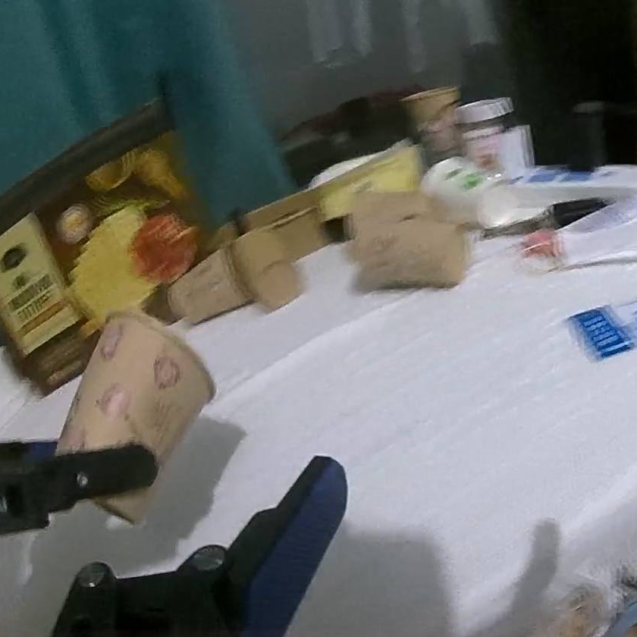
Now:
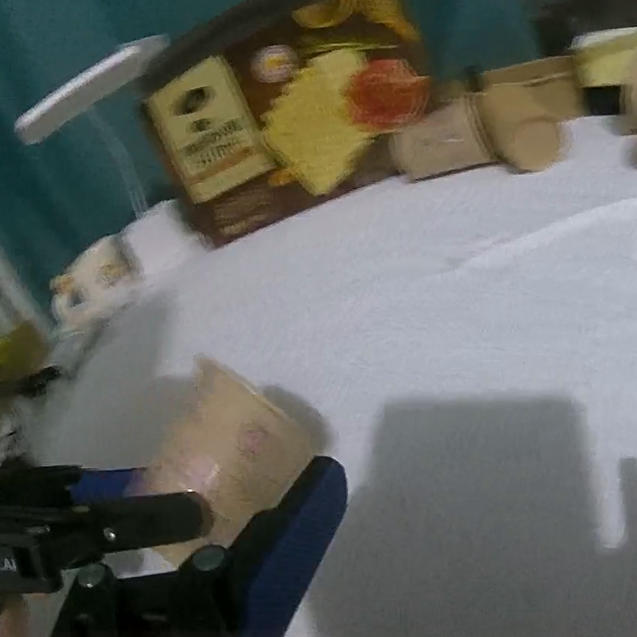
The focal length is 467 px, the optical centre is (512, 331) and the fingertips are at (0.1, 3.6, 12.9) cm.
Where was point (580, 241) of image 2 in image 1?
[306, 366]
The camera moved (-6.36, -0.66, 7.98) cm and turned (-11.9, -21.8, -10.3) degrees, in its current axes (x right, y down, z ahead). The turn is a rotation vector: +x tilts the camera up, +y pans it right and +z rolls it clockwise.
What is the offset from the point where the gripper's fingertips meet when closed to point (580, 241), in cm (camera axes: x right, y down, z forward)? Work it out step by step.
Same point in image 1: (306, 366)
Lens distortion: too large to triangulate
Depth by eye ≈ 29.3 cm
Right of the camera ≈ 4.4 cm
Down from the camera ≈ -5.8 cm
From the fingertips = (right, down, depth) - fingertips = (4.4, -5.8, 29.3) - (0.1, 3.6, 12.9) = (4.3, -9.4, 16.4) cm
Between the fingers? no
